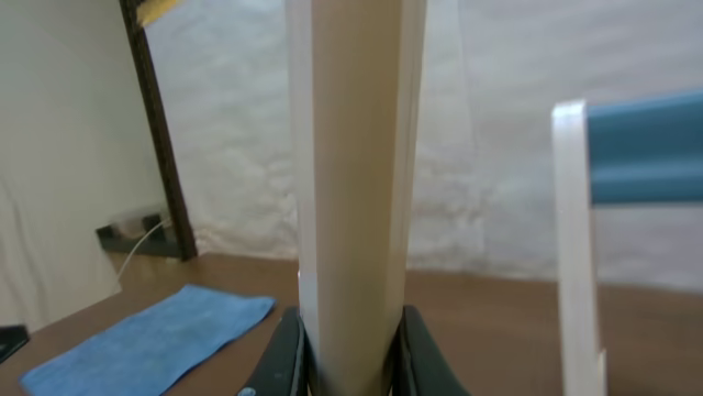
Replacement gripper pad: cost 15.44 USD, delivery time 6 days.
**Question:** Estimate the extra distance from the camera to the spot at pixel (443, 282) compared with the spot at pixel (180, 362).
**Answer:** 3.3 in

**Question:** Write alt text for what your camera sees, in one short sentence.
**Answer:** A tall, pale object stands up close between a robot gripper's fingers, above a brown surface.

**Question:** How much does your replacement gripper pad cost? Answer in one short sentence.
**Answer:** The replacement gripper pad costs 15.44 USD.

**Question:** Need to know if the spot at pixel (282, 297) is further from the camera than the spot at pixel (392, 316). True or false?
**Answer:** true

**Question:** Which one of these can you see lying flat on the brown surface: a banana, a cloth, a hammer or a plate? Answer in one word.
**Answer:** Cloth

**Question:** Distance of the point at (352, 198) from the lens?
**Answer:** 2.6 in

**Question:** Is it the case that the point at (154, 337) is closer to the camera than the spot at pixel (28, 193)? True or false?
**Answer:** true

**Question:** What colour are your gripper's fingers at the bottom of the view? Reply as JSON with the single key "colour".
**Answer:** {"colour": "black"}

